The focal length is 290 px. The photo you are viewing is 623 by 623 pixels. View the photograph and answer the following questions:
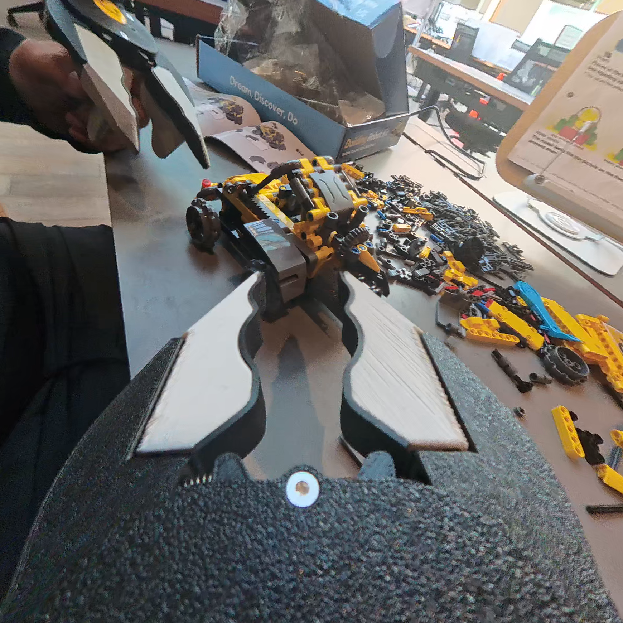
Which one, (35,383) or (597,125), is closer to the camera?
(35,383)

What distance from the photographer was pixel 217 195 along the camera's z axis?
24.6 cm

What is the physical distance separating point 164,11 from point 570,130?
82.3 centimetres

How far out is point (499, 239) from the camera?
1.440 feet

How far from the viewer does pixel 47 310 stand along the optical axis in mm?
277

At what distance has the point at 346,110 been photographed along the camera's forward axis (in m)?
0.423

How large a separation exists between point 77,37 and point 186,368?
275 millimetres

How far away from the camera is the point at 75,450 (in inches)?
2.40

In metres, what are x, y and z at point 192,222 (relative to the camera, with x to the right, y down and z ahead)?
(-0.098, -0.073, 0.233)

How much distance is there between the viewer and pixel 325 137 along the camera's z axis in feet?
1.366

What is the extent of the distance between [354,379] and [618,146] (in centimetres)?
57.0

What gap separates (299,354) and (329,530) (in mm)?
162

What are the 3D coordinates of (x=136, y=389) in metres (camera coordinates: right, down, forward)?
(-0.046, 0.020, 0.074)

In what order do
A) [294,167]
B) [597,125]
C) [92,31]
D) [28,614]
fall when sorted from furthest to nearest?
[597,125] > [92,31] > [294,167] > [28,614]

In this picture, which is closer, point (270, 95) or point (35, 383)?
point (35, 383)

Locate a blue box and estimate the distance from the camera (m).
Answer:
(307, 110), 0.411 m

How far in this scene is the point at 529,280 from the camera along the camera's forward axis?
38.2cm

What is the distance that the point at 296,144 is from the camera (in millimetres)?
425
